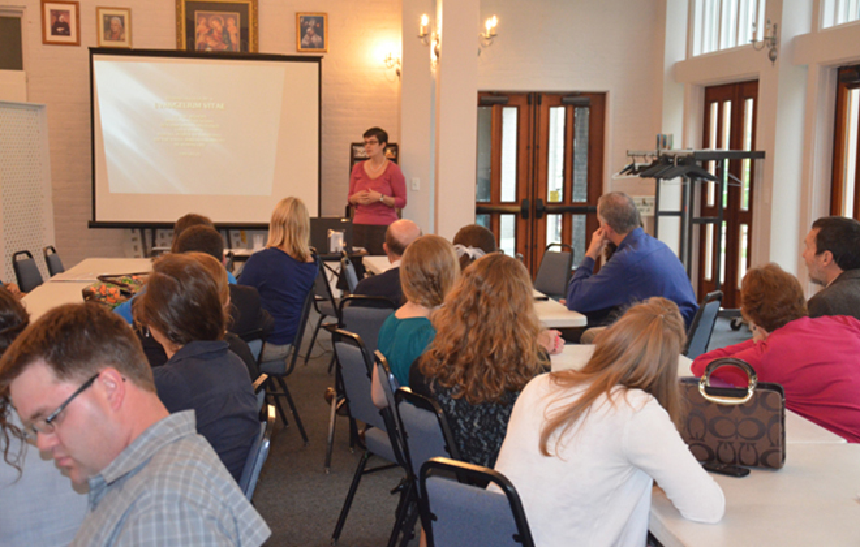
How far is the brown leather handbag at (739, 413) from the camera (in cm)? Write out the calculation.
Edges: (732, 358), (732, 466)
Physical span ≈ 26.0 cm
Apparent span = 466 − 358 = 108 px
Focal length ≈ 770 px
Depth = focal length × physical span / apparent span = 770 × 26.0 / 108 = 185.4 cm
